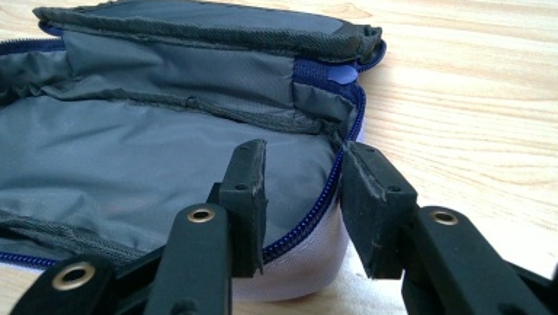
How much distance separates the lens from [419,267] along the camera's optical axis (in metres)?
0.069

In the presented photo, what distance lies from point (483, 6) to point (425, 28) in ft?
0.190

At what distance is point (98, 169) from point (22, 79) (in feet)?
0.322

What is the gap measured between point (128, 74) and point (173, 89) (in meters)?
0.032

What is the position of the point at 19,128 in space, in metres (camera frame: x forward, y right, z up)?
(0.191, -0.158, 0.018)

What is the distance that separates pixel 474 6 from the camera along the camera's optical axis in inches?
9.41

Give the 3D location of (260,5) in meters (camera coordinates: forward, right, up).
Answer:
(0.261, -0.015, 0.127)

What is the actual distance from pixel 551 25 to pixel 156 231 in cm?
28.4

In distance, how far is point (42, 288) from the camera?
5.3cm

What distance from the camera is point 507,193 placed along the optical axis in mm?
141

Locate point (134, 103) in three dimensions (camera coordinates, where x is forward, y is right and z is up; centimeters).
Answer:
(19.6, -9.0, 3.4)

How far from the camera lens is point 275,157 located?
0.161 metres

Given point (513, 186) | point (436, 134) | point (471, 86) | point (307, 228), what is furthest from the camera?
point (471, 86)

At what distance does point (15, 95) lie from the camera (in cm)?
20.6

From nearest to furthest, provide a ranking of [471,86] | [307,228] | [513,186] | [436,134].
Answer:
[307,228] < [513,186] < [436,134] < [471,86]

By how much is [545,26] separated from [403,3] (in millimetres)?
97

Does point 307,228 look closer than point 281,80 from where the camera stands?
Yes

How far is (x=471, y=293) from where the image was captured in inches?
1.99

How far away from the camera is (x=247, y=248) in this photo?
0.251ft

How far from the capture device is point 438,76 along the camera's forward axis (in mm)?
193

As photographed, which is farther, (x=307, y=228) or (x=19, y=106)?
(x=19, y=106)

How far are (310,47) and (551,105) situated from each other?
0.139 meters

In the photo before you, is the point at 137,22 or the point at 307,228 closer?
the point at 307,228
